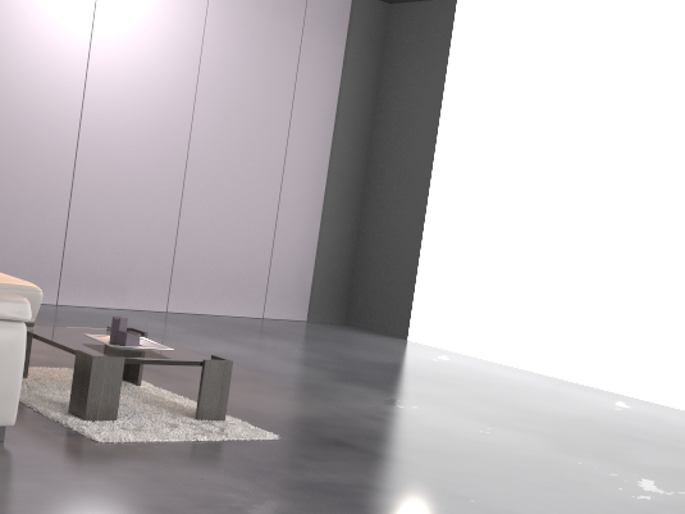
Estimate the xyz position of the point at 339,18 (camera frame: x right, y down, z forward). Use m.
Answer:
(-0.03, -2.13, 10.18)

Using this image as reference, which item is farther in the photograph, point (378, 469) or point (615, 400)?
point (615, 400)

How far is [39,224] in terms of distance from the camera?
8.55 meters

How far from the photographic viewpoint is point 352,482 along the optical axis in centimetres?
426

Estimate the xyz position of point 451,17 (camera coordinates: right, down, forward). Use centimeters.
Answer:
(94, -208, 994)

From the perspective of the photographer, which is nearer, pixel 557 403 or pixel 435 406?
pixel 435 406

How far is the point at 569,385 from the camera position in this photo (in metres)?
8.38

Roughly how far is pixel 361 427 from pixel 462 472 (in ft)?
2.64

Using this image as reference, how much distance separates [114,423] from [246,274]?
5241 mm

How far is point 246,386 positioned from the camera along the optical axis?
6.15 m

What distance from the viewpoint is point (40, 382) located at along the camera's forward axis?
5.27 meters

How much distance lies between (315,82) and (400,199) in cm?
128

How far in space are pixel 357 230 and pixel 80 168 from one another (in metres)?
2.93

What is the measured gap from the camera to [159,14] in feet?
29.6

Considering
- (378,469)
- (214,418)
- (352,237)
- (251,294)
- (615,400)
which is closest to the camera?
(378,469)

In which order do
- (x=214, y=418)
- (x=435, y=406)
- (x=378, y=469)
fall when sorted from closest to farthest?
(x=378, y=469), (x=214, y=418), (x=435, y=406)

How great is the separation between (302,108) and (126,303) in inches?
93.4

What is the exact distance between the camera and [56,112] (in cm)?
854

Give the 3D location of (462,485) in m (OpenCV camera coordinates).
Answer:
(0.48, 0.90, 4.50)

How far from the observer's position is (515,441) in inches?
223

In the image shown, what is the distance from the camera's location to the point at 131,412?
4900mm

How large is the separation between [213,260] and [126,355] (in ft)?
15.9

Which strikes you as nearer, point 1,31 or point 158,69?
point 1,31
